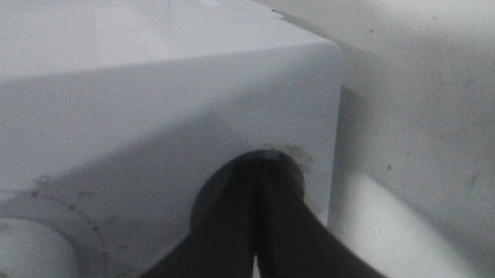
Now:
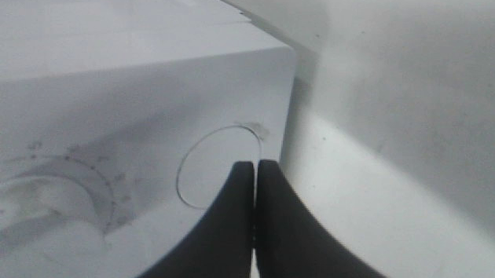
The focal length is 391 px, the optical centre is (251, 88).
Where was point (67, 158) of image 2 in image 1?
[34, 194]
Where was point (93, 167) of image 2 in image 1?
[73, 207]
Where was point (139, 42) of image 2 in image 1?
[138, 43]
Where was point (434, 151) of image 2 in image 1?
out of view
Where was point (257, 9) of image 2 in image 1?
[295, 10]
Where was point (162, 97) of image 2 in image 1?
[163, 111]
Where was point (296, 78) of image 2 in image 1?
[345, 87]
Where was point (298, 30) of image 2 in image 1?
[347, 28]
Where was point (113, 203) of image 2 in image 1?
[105, 254]
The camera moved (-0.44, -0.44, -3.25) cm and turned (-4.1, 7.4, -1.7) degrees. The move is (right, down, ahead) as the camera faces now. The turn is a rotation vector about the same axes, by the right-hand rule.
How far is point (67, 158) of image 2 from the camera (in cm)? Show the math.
In image 1: (34, 194)
Lens distortion: small
With the camera's turn undone = (34, 194) rotated by (4.1, -7.4, 1.7) degrees = (-36, 165)
Parallax in x = -36 - 67 = -103 px
Pixels from centre = -36 - 251 = -287 px
Depth = (focal length * move right - pixels from centre * move ahead) / parallax = (391 * (-0.44) - (-287) * (-3.25)) / (-103) = (-172.04 - 932.75) / (-103) = -1104.79 / (-103) = 10.7 cm
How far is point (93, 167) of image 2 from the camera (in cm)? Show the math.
In image 1: (73, 207)
Lens distortion: small
With the camera's turn undone = (73, 207) rotated by (4.1, -7.4, 1.7) degrees = (9, 178)
Parallax in x = 9 - 93 = -84 px
Pixels from centre = 9 - 251 = -242 px
Depth = (focal length * move right - pixels from centre * move ahead) / parallax = (391 * (-0.44) - (-242) * (-3.25)) / (-84) = (-172.04 - 786.5) / (-84) = -958.54 / (-84) = 11.4 cm
